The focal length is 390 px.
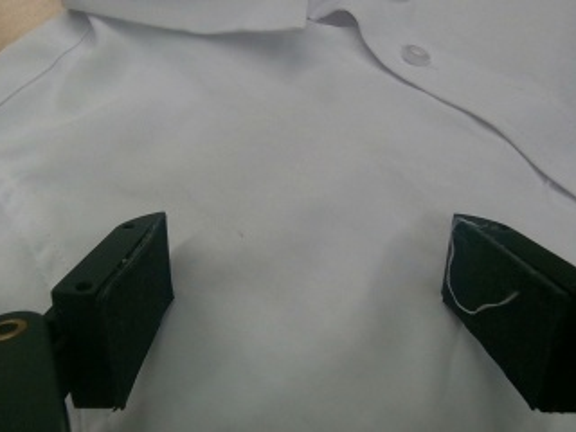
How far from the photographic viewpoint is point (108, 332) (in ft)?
0.20

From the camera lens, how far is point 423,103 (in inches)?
5.11

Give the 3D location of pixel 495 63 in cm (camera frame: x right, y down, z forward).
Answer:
(7.4, -5.4, 14.2)

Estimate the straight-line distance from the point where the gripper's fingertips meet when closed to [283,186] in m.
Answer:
0.02

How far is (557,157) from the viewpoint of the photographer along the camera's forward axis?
120mm

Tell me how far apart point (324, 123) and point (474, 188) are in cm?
4.8

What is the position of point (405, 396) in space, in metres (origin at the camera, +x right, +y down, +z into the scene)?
(0.026, 0.041, 0.088)

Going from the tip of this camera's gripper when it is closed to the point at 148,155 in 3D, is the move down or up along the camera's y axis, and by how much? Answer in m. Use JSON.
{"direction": "up", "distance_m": 0.026}

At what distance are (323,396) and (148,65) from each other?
12.3 cm

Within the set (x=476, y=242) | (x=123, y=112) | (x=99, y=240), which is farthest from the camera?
(x=123, y=112)

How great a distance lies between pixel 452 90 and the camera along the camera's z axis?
0.437 feet

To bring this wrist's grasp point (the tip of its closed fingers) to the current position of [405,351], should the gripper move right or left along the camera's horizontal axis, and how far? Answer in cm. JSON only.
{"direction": "right", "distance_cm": 2.3}

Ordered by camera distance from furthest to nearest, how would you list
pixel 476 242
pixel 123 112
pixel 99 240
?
pixel 123 112, pixel 99 240, pixel 476 242

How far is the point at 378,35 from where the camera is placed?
0.14 meters

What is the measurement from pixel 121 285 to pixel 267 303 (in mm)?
43

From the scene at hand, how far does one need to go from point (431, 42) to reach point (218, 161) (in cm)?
9.4

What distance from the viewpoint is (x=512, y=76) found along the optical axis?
0.454ft

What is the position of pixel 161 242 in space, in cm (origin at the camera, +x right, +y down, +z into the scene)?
(-2.8, 0.6, 8.4)

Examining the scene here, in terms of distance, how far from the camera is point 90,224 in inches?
4.28

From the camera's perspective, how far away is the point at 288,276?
103 millimetres

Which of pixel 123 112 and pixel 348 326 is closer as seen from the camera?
pixel 348 326

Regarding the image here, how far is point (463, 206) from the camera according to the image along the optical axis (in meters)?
0.11

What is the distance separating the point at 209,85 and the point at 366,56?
0.06 meters

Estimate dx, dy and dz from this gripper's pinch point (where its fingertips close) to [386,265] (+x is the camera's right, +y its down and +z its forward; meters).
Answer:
(0.020, 0.005, -0.010)

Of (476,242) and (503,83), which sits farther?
(503,83)

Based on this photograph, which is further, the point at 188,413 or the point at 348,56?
the point at 348,56

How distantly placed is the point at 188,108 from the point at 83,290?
0.274ft
